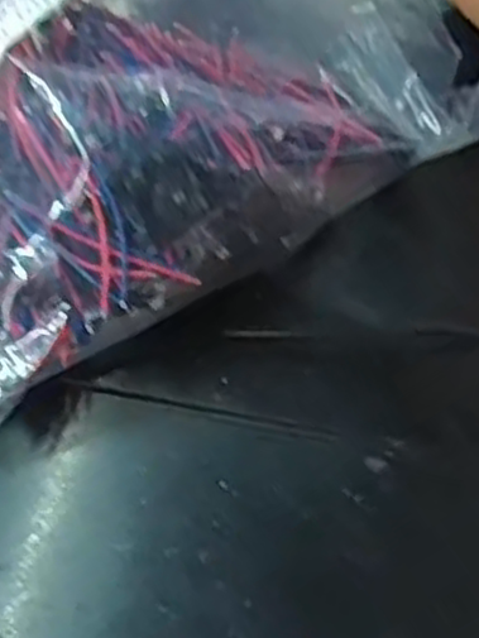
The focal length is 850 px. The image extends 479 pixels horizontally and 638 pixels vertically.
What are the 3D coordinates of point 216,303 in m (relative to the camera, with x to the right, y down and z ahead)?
(-0.012, -0.007, 0.424)

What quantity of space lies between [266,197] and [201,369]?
0.081 meters

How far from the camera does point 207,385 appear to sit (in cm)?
38.6

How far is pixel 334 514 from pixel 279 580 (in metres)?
0.037

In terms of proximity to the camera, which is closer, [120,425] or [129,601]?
[129,601]

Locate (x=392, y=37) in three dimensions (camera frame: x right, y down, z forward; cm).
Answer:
(8.4, -15.6, 51.7)

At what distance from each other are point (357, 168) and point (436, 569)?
0.203 meters

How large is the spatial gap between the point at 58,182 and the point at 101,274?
0.145ft

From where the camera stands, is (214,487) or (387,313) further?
(387,313)

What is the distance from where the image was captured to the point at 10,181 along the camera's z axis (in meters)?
0.367

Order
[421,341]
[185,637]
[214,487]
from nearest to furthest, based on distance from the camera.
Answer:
1. [185,637]
2. [214,487]
3. [421,341]

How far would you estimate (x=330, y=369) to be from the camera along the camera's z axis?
0.395 m

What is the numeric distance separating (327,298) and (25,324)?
0.486ft

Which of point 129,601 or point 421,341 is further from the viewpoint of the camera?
point 421,341

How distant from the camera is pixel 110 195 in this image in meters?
0.367

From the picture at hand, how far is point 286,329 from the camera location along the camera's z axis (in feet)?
1.343

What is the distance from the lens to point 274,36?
51.2cm

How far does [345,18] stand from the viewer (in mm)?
518

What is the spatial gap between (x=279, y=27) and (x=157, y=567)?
1.062ft

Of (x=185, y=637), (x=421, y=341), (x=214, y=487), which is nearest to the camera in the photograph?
(x=185, y=637)

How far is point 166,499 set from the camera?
35.1 centimetres

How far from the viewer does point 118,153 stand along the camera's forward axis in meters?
0.365

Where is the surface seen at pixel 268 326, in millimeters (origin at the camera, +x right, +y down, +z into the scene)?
(13, 4, 410)
